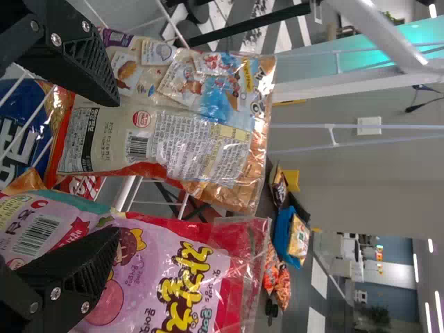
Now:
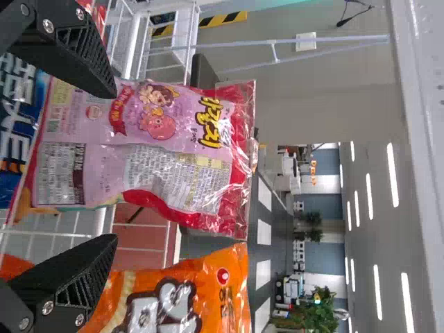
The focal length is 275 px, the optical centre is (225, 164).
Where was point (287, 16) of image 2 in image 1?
[348, 100]
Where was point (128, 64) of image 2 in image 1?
hidden
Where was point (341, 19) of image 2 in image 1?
[411, 105]
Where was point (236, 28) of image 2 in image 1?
[294, 109]
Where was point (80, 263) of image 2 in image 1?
on the gripper
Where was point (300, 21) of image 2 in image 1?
[363, 105]
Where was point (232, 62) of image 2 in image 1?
[286, 142]
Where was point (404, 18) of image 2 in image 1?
out of view
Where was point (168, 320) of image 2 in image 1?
out of view
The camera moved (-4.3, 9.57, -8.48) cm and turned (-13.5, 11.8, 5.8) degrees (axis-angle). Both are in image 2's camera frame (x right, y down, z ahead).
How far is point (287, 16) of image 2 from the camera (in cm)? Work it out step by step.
In image 1: (348, 100)
Lens distortion: small
With the camera's turn undone = (348, 100) rotated by (13.5, -11.8, -5.8) degrees = (282, 23)
Disparity in y = 23 - 16 = 7 px, too small to triangulate
Estimated depth ≈ 170.1 cm
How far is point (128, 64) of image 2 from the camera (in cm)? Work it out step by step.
In image 1: hidden, so can't triangulate
Estimated depth ≈ 39.5 cm
